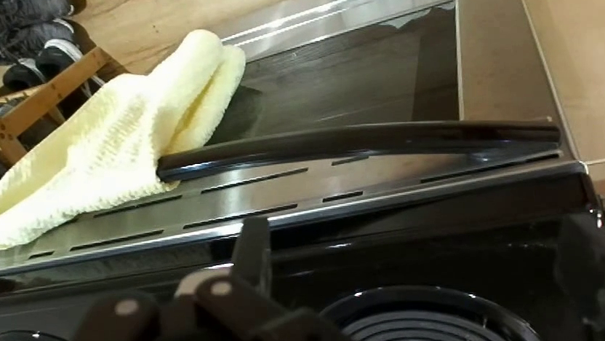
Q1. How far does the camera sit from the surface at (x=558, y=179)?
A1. 15.6in

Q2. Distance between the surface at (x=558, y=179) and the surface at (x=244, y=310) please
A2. 14.0in

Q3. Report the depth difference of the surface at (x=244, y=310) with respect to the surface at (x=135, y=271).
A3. -17.0in

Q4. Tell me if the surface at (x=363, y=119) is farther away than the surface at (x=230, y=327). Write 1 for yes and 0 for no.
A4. 1

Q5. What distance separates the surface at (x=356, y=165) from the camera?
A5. 19.8in

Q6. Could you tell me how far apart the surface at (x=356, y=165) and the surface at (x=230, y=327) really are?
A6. 16.0in

